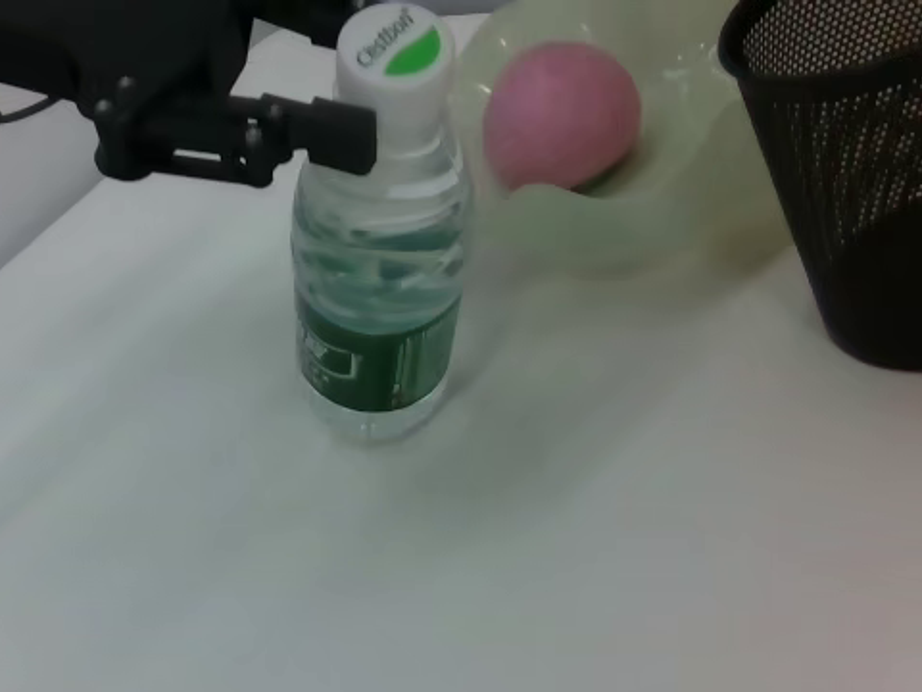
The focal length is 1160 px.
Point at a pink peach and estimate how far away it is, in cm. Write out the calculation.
Location: (563, 114)
Edges: (483, 116), (642, 116)
Span in the image = 642 − 483 = 159 px
Physical span ≈ 6.4 cm
Distance = focal length × physical span ÷ span in the image = 1160 × 6.4 ÷ 159 = 46.7 cm
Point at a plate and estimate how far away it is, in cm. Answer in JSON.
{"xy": [655, 202], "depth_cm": 40.2}
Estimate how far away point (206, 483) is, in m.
0.511
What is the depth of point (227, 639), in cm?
42.7
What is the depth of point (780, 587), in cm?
31.9
